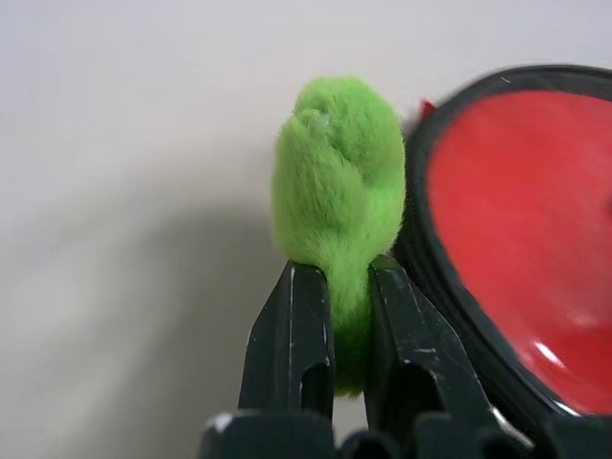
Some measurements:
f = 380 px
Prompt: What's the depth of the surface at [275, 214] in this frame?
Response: 8.6 centimeters

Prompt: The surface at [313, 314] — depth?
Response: 6.7 centimeters

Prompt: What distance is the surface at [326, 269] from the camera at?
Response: 7.7 centimeters

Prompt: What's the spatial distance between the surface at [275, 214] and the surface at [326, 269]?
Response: 1.9 centimeters

